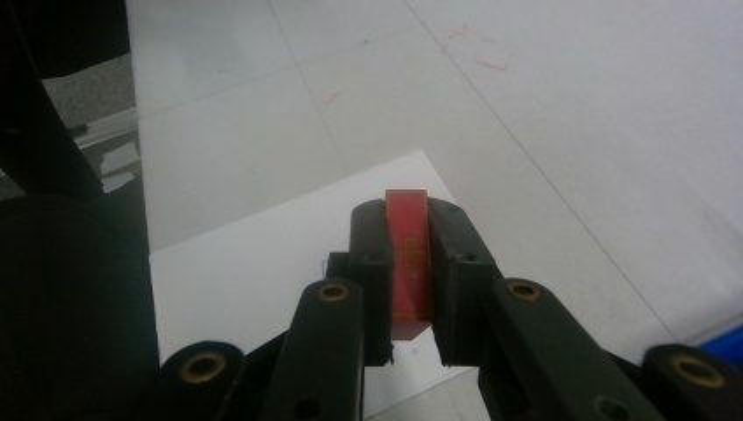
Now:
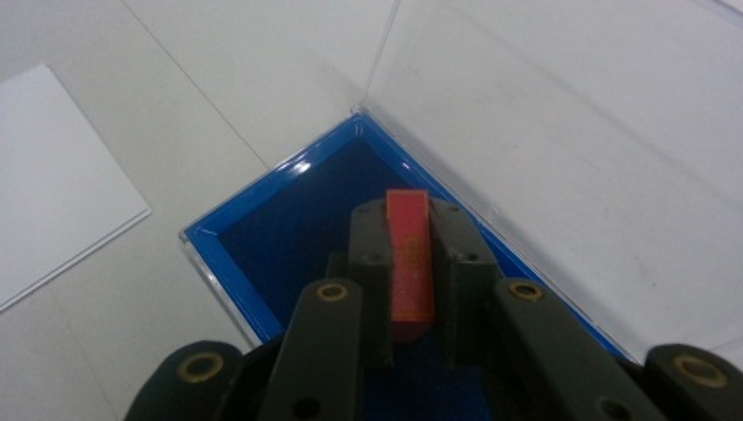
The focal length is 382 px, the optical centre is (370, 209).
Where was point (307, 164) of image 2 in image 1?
out of view
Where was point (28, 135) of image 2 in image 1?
hidden
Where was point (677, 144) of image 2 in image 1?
out of view
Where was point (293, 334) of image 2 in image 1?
on the gripper
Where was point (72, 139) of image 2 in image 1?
hidden
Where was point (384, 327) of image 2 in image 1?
on the gripper
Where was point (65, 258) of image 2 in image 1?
hidden
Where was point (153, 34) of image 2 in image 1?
[515, 137]
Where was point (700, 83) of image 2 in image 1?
out of view
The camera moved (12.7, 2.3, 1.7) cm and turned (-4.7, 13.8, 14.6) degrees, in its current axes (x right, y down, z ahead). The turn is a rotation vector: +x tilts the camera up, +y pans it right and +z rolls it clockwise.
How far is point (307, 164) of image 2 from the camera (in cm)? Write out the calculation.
Same point in image 1: out of view, so can't triangulate
Depth by eye ≈ 14.6 cm
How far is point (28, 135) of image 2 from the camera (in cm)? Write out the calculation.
Same point in image 1: hidden, so can't triangulate
Depth by eye ≈ 16.7 cm
